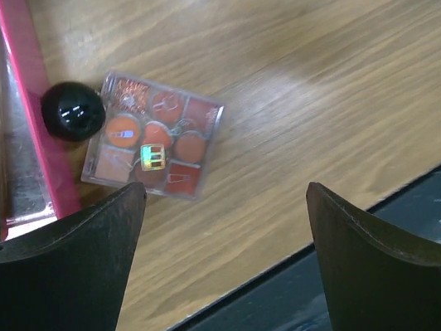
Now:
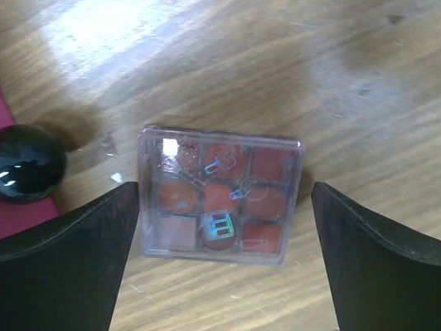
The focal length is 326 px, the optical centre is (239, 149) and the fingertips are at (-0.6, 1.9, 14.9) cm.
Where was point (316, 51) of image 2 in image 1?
[248, 33]
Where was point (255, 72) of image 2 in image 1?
[206, 48]
